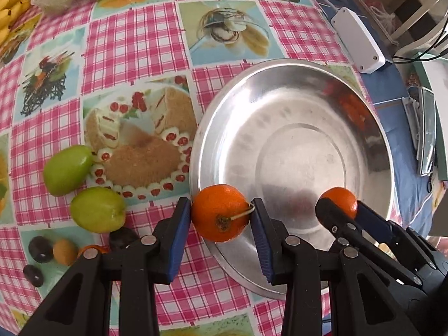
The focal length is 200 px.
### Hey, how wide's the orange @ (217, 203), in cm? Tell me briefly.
To grasp the orange @ (217, 203), the gripper must open about 3.3 cm.

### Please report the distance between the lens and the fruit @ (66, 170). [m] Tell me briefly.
Along the camera's viewing axis, the fruit @ (66, 170) is 0.128 m out.

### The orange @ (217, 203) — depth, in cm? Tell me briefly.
The orange @ (217, 203) appears at a camera distance of 10.5 cm.

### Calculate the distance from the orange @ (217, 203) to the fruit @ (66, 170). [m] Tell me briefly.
The fruit @ (66, 170) lies at a distance from the orange @ (217, 203) of about 0.127 m.

